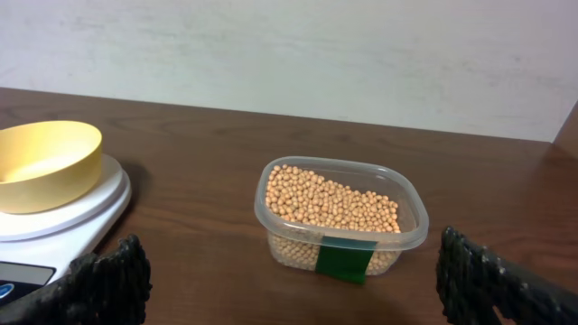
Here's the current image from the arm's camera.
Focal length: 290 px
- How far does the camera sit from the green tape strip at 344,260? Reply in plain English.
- The green tape strip at 344,260 sits 26.6 centimetres from the camera.
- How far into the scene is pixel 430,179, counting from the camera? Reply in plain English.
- The distance between the lens and pixel 430,179 is 44.9 centimetres.
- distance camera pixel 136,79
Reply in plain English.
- Pixel 136,79 appears at a camera distance of 58.8 centimetres.
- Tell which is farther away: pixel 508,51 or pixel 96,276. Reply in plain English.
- For pixel 508,51 versus pixel 96,276, the deeper object is pixel 508,51.
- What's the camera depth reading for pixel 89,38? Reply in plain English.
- From where the picture was taken, pixel 89,38 is about 54.9 centimetres away.
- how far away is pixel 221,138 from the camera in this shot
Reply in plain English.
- The z-distance from the camera to pixel 221,138 is 50.9 centimetres.
